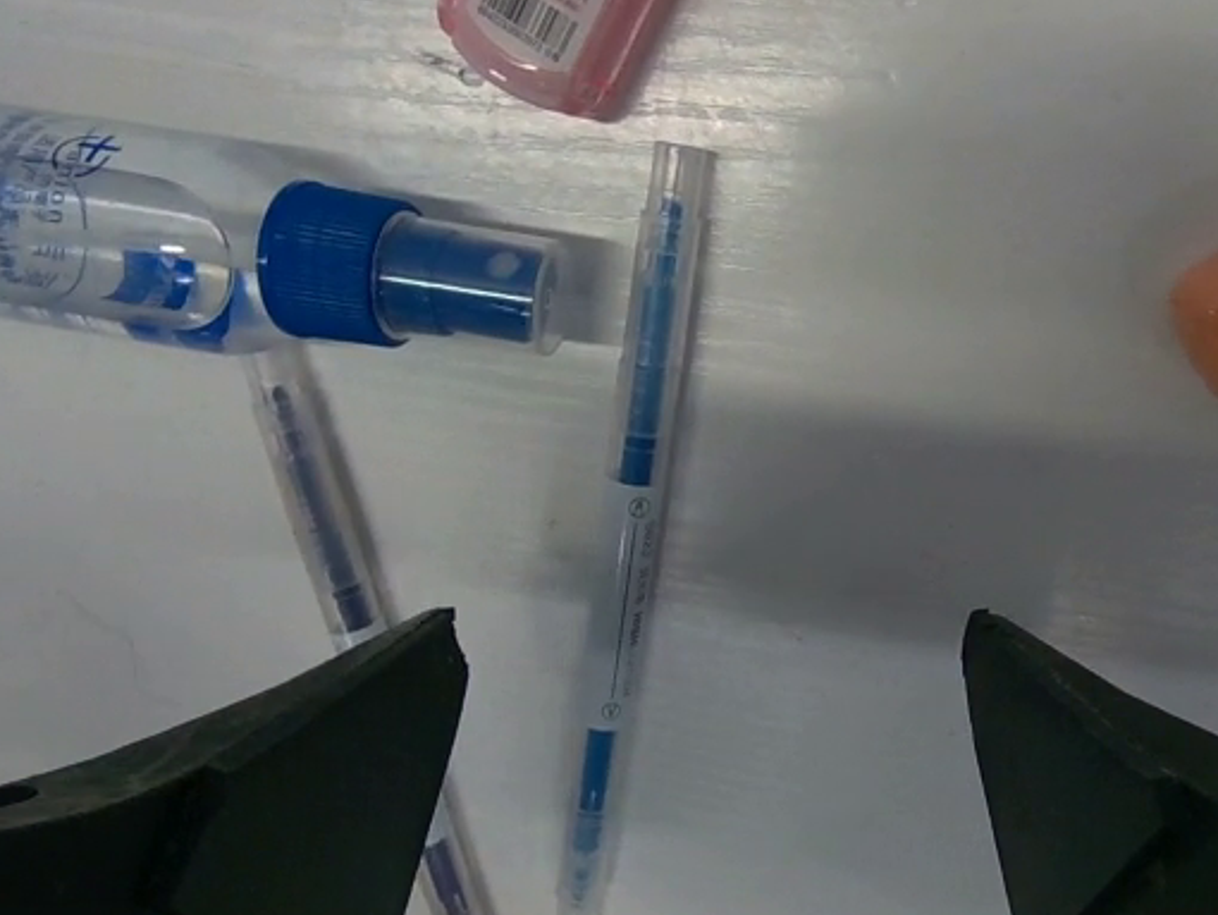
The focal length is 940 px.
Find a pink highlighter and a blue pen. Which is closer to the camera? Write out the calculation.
Pink highlighter: at (560, 13), depth ≈ 12.6 cm
Blue pen: at (626, 550), depth ≈ 16.6 cm
Depths: 12.6 < 16.6
Closer: pink highlighter
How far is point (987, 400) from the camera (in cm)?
14.9
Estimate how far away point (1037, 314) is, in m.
0.144
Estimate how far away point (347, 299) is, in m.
0.132
